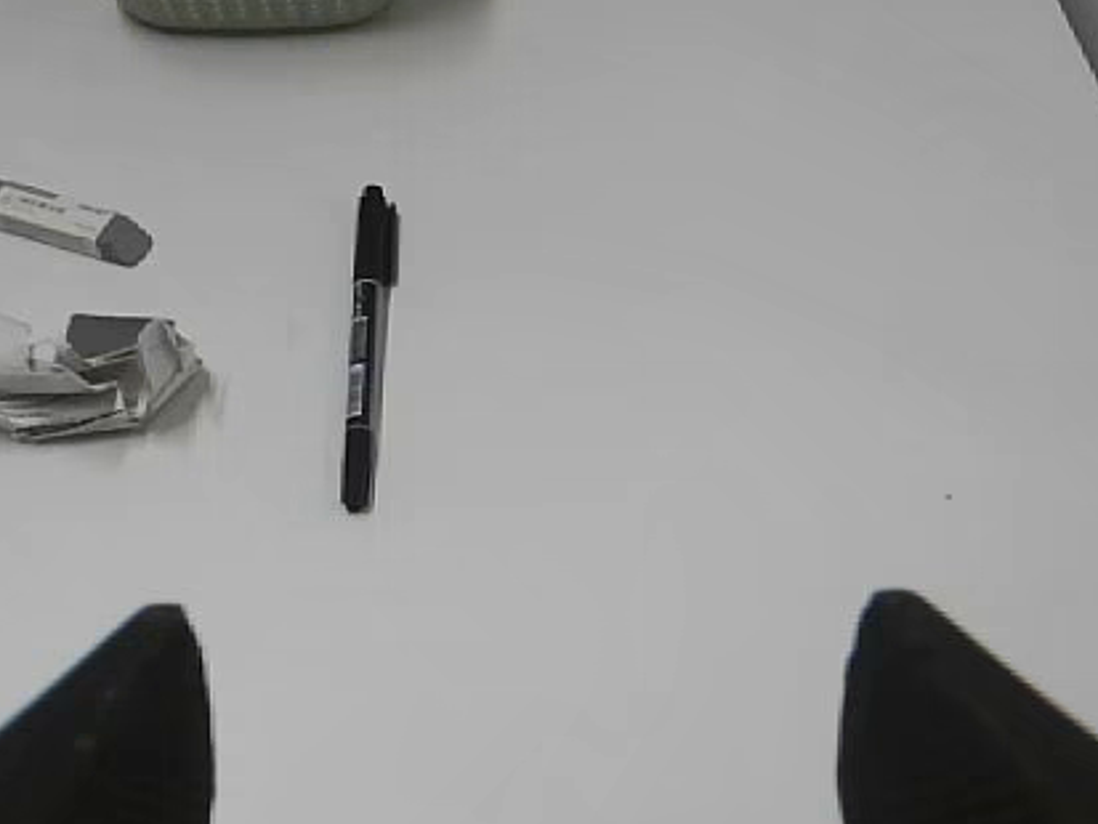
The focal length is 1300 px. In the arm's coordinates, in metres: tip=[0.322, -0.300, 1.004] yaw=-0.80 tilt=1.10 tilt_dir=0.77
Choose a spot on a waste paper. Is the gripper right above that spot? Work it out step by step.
Waste paper: at (78, 373)
Going straight down, the gripper lands: below the picture
Gap right in the picture ≈ -0.132 m
Gap up in the picture ≈ 0.205 m
Picture right, in the arm's axes = (cos(yaw), sin(yaw)) = (cos(-0.80), sin(-0.80)) = (0.697, -0.717)
Picture up, in the arm's axes = (-sin(yaw), cos(yaw)) = (0.717, 0.697)
Move = gap right × picture right + gap up × picture up = -0.132 × (0.697, -0.717) + 0.205 × (0.717, 0.697) = (0.055, 0.238) m
New position = tip + move = (0.322, -0.300) + (0.055, 0.238) = (0.377, -0.062) m
Length of the move = √(0.055² + 0.238²) = 0.244 m
Lined up (within 0.02 m)? 0.244 ≥ 0.02, so no
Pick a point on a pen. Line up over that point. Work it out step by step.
Pen: at (360, 349)
Going straight down, the gripper lands: below the picture
Gap right in the picture ≈ -0.051 m
Gap up in the picture ≈ 0.231 m
Picture right, in the arm's axes = (cos(yaw), sin(yaw)) = (cos(-0.80), sin(-0.80)) = (0.697, -0.717)
Picture up, in the arm's axes = (-sin(yaw), cos(yaw)) = (0.717, 0.697)
Move = gap right × picture right + gap up × picture up = -0.051 × (0.697, -0.717) + 0.231 × (0.717, 0.697) = (0.130, 0.198) m
New position = tip + move = (0.322, -0.300) + (0.130, 0.198) = (0.452, -0.102) m
Length of the move = √(0.130² + 0.198²) = 0.237 m
Lined up before the move (within 0.02 m)? 0.237 ≥ 0.02, so no
